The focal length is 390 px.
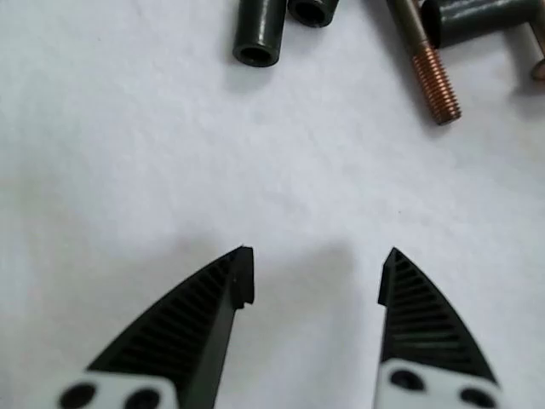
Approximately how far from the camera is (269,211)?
148mm

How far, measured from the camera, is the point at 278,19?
145mm

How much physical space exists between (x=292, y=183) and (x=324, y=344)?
6.1cm

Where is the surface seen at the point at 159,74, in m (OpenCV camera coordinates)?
(-0.043, -0.051, 0.157)

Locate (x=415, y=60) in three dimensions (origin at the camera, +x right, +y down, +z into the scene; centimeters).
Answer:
(5.6, -5.3, 14.6)

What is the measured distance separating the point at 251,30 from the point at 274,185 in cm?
5.7

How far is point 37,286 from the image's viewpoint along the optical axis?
0.497 ft

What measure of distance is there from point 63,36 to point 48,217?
0.248 feet

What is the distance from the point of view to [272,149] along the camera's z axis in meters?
0.153

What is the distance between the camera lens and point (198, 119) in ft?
0.513

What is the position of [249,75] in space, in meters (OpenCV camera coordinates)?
(-0.006, -0.051, 0.157)

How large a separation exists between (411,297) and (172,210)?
0.300ft

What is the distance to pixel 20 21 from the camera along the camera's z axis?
163 millimetres

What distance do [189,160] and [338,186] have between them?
6.0 cm

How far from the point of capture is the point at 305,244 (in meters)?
0.147

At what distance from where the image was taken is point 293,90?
0.509ft

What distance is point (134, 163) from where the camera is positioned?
0.153 metres

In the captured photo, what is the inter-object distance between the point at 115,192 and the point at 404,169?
0.371 ft
